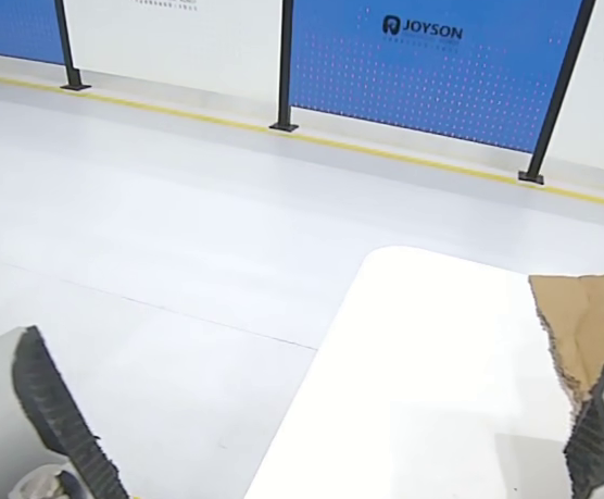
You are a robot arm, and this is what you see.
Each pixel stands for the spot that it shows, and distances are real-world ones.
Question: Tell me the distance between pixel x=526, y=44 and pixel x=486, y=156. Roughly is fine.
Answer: roughly 2 feet

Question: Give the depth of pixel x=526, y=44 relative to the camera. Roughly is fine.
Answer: It's about 9 feet away.

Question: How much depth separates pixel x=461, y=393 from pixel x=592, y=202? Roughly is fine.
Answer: By about 7 feet.

